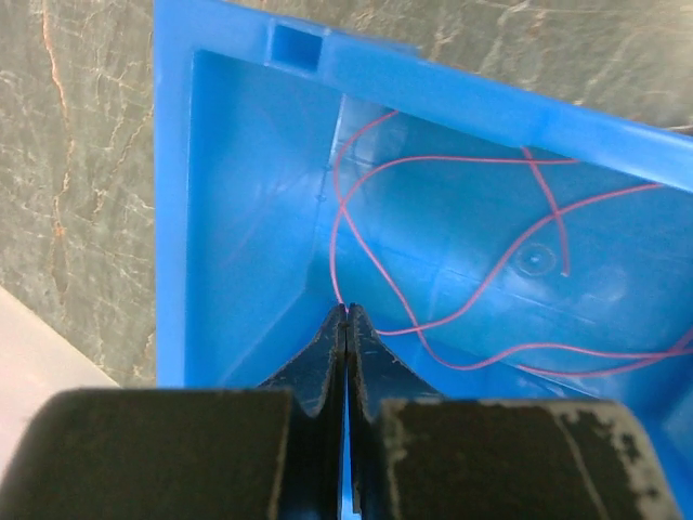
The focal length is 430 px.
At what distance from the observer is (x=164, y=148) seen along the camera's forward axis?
11.1 centimetres

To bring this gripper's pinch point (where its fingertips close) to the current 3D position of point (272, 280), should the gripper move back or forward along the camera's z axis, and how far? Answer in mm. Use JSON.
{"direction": "forward", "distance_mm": 48}

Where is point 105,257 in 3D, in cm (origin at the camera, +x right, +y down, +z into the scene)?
(-17.5, -0.3, 29.8)

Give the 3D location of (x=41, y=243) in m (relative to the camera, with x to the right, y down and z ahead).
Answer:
(-0.232, -0.013, 0.313)

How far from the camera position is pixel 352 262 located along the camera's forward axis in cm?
23.4

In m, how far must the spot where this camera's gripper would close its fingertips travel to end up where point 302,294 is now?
0.101

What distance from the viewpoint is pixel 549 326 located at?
0.702 ft

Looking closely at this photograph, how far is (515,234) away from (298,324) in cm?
11.8

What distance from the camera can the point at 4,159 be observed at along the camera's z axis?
11.38 inches

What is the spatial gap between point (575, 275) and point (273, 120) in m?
0.153

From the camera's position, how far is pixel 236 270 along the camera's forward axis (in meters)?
0.159

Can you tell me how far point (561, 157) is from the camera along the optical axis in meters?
0.181

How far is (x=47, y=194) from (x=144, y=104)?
0.116m

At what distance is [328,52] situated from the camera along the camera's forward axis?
0.089 m

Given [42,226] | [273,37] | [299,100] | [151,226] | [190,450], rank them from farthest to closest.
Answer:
[42,226] > [151,226] > [299,100] > [273,37] > [190,450]

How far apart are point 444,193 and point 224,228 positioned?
0.109 metres

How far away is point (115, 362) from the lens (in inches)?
13.61

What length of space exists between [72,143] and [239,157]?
0.198 m

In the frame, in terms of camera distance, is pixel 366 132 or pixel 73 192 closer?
pixel 366 132

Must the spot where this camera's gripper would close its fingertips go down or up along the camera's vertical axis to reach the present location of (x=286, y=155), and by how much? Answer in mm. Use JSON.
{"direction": "up", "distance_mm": 61}

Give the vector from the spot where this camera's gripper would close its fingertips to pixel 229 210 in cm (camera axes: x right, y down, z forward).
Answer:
(-3.8, -3.6, -1.0)

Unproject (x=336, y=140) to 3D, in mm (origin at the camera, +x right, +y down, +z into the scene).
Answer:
(-8, -59, 209)

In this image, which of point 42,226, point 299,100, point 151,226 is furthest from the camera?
point 42,226

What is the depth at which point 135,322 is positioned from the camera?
1.038 ft

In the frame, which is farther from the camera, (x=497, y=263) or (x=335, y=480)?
(x=497, y=263)

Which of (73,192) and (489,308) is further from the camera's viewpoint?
(73,192)

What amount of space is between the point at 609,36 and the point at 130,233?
0.283m
